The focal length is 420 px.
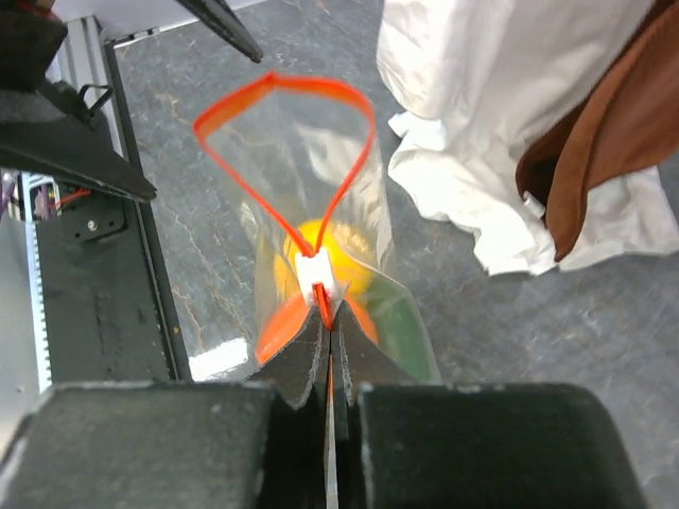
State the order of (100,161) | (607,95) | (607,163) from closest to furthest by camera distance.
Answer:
(100,161), (607,95), (607,163)

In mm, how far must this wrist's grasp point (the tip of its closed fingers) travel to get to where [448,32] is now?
230

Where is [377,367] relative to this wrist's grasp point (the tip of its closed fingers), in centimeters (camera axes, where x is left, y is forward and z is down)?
(-1.0, -6.3, 0.3)

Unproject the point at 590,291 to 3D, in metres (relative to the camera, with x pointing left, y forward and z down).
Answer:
(-0.270, 0.439, 0.038)

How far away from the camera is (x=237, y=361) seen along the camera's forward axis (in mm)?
422

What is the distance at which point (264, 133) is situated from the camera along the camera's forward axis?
1.813ft

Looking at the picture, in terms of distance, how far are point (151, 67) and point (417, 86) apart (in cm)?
46.4

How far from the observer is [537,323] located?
1.400ft

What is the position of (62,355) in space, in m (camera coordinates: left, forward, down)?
(0.286, 0.427, 0.104)

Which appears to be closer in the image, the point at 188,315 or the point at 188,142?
the point at 188,315

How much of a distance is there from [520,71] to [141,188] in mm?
409

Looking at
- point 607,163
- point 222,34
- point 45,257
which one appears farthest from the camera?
point 45,257

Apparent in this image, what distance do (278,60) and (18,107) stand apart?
469 mm

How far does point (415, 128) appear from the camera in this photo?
1.587 feet

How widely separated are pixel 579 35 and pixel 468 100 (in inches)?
5.40

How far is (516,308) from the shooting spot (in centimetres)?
43.5

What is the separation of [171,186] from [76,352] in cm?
21.6

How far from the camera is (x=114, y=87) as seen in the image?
0.58 metres

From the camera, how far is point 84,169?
0.19m

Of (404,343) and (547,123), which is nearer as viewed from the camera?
(404,343)

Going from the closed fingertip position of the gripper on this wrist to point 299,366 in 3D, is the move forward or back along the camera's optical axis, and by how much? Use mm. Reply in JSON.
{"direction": "back", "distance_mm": 61}

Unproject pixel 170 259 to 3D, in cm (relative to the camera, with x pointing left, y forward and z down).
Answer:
(19.1, 47.1, 0.4)

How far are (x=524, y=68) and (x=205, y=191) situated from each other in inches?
15.25

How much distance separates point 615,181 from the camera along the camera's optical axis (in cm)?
48.0

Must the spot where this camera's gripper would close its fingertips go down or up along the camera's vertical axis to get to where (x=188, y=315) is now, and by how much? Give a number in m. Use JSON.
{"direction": "down", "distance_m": 0.044}

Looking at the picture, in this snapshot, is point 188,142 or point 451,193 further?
point 188,142

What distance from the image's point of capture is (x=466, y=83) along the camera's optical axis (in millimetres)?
365
